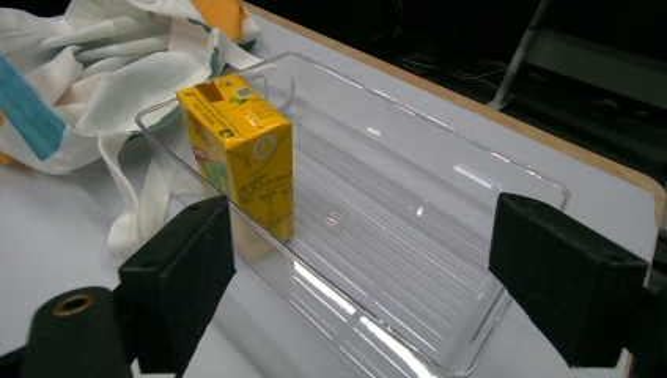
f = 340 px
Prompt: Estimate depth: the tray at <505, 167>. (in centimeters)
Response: Looks like 25.7 cm.

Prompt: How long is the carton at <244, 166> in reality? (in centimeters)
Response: I make the carton at <244, 166> about 8.7 cm.

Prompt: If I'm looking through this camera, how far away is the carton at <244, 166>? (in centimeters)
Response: It's about 18.5 cm away.

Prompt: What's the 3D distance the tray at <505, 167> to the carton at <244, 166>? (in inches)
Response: Approximately 7.6 in.

